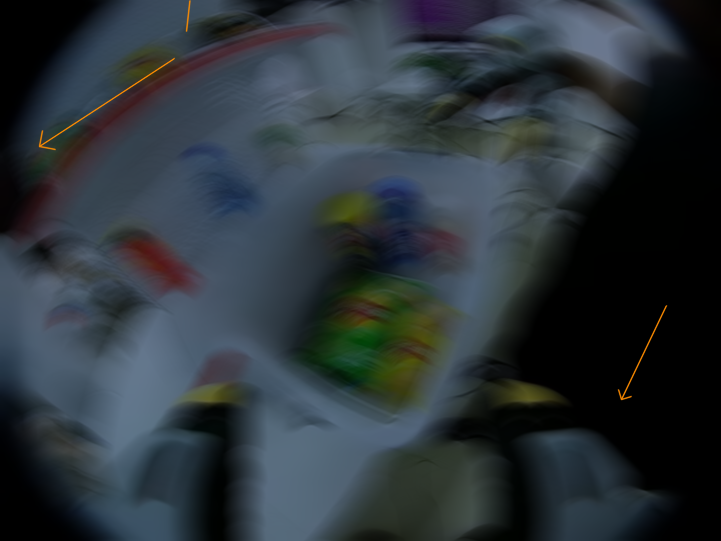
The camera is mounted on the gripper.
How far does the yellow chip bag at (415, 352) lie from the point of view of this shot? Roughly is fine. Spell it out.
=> Three hundred fifty-five millimetres
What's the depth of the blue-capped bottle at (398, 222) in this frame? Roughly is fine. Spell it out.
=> Four hundred eight millimetres
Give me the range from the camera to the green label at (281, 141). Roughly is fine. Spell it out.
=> Five hundred sixty-two millimetres
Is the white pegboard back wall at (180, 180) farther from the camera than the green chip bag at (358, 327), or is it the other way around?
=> The white pegboard back wall
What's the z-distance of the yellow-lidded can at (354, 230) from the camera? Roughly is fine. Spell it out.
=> Three hundred sixty millimetres
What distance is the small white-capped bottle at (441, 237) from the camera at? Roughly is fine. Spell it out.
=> Three hundred ninety-five millimetres
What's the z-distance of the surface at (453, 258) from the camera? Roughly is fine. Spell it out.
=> Four hundred forty-six millimetres
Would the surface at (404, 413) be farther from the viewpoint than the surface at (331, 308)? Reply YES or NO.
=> NO
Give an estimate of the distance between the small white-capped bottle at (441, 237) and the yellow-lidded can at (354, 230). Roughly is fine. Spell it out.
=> One hundred fifty-one millimetres
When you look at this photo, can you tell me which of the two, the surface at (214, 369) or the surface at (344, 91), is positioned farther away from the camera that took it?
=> The surface at (344, 91)
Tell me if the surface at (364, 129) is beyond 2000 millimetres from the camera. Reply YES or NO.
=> YES
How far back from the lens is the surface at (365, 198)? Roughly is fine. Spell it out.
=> Three hundred sixty-six millimetres
